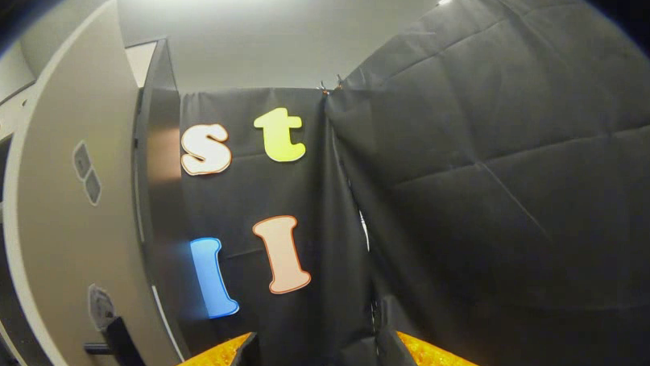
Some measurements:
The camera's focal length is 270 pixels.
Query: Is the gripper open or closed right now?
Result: The gripper is open, with a gap between its two tips.
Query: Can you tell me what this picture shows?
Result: Four colourful letter cutouts hang on a black cloth beside a pale door, with two orange-yellow gripper tips at the bottom edge.
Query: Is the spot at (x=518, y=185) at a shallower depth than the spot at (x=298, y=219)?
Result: yes
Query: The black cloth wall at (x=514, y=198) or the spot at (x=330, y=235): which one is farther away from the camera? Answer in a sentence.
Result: The spot at (x=330, y=235) is more distant.
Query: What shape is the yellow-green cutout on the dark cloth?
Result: A lowercase letter t
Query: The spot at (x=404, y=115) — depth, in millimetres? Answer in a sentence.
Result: Its depth is about 738 millimeters.
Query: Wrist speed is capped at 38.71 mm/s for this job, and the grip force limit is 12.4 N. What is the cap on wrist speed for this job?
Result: The wrist speed is capped at 38.71 mm/s.
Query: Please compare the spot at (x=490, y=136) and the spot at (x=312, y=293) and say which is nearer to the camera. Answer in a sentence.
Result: That would be the spot at (x=490, y=136).
